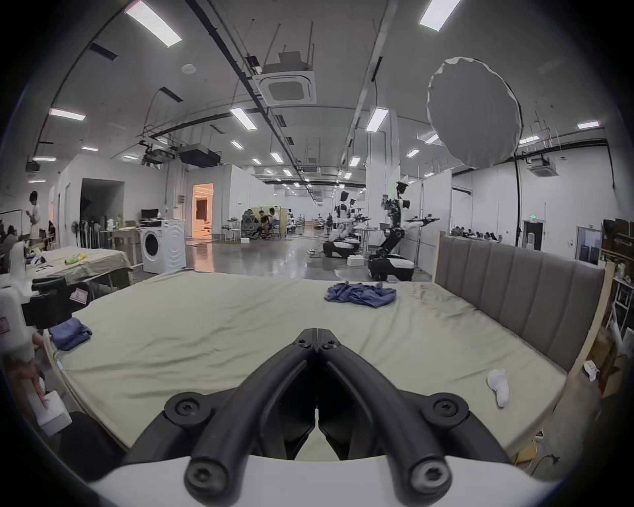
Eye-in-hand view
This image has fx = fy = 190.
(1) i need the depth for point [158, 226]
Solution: 2.13 metres
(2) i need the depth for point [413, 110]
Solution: 4.70 metres
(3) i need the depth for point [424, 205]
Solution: 3.11 metres
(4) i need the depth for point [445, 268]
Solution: 1.05 metres
